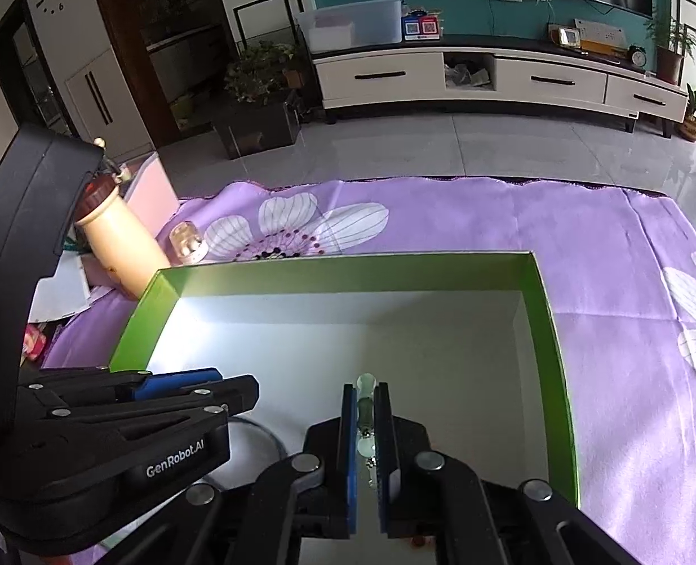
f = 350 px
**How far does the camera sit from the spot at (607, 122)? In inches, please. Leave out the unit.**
52.0

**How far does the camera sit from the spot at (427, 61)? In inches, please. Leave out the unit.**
52.3

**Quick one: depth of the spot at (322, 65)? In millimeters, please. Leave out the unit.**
1411

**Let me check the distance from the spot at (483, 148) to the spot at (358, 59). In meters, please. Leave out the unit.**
0.706

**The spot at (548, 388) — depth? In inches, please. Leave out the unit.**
5.9

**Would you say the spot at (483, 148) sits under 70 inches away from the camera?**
Yes.

